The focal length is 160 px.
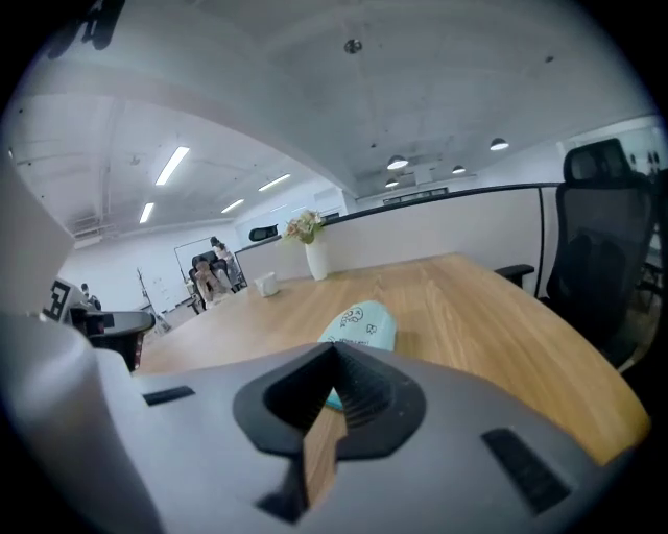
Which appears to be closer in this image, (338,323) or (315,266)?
(338,323)

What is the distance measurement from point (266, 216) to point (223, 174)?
76.41 inches

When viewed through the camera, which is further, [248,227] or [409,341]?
[248,227]

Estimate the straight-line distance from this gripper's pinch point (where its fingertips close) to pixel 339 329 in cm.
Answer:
15.7

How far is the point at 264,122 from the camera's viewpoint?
119.0cm

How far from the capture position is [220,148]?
2.456m

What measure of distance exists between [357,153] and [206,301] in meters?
4.873

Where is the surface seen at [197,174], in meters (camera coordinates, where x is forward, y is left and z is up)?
(2.838, 3.359, 2.177)

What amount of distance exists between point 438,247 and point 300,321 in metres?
0.625

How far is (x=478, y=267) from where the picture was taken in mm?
402

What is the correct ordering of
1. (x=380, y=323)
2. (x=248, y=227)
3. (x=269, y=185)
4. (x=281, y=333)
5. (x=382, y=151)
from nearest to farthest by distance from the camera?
(x=380, y=323)
(x=281, y=333)
(x=382, y=151)
(x=269, y=185)
(x=248, y=227)

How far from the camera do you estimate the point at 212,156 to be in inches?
101.28

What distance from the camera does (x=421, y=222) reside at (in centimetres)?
60.2

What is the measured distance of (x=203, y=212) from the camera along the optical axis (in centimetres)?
437.5

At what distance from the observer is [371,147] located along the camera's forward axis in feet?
12.365

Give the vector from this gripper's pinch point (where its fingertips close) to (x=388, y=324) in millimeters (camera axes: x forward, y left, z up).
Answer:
(134, -98, -50)

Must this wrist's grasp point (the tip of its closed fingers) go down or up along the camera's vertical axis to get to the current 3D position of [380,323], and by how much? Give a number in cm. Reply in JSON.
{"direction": "down", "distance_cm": 4.7}

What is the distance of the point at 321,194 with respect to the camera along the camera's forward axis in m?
4.776

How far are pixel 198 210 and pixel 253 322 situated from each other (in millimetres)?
6110

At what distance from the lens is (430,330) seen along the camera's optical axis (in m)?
0.247

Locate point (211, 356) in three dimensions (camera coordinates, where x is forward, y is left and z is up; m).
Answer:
(0.303, 0.311, -0.239)

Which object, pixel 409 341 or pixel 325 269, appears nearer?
pixel 409 341

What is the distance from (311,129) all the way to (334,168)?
1.165 metres

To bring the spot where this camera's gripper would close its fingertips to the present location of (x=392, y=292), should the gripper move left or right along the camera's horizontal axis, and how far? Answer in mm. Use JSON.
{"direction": "right", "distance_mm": 176}

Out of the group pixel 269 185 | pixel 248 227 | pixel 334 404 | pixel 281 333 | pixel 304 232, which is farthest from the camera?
pixel 248 227

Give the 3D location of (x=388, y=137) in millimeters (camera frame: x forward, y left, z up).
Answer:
(3396, -1471, 3352)

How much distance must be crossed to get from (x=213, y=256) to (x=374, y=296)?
83.61 inches
